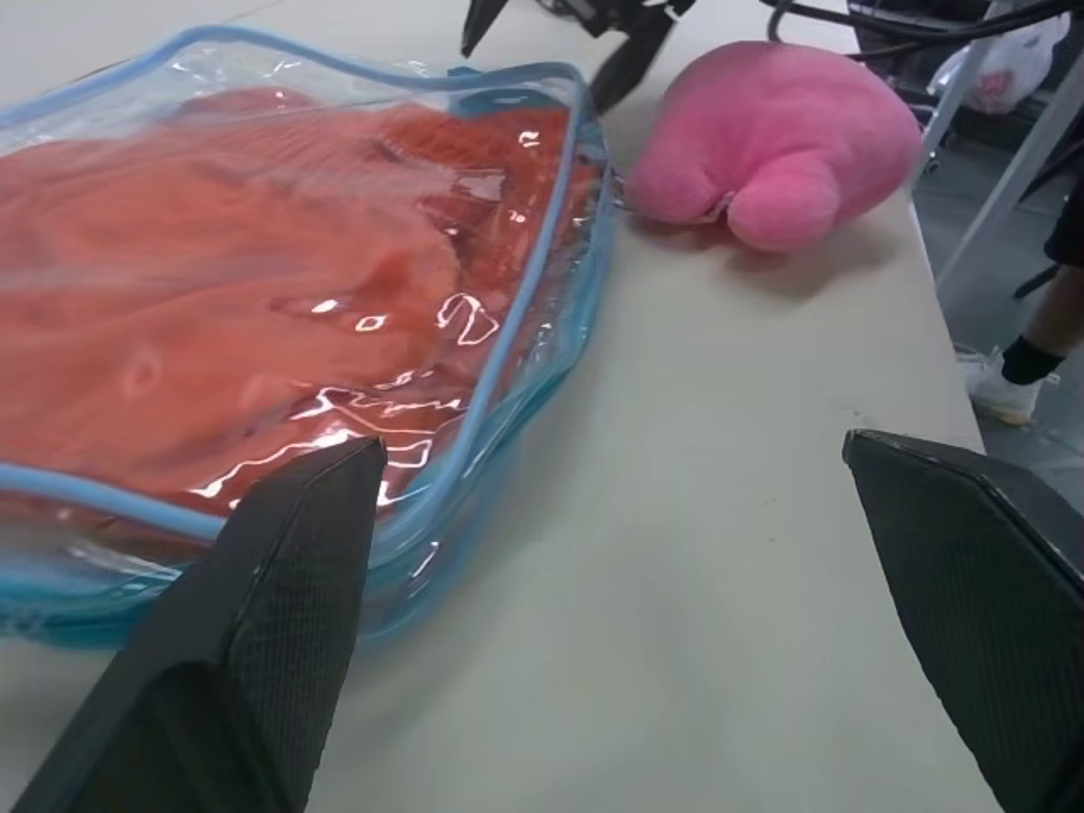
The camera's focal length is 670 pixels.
How wide is the pink plush from the gripper's point of view, in m? Measured across, the pink plush comes to 0.099 metres.
Could you estimate how far the pink plush is from the camera, in m? The pink plush lies at roughly 0.244 metres from the camera.
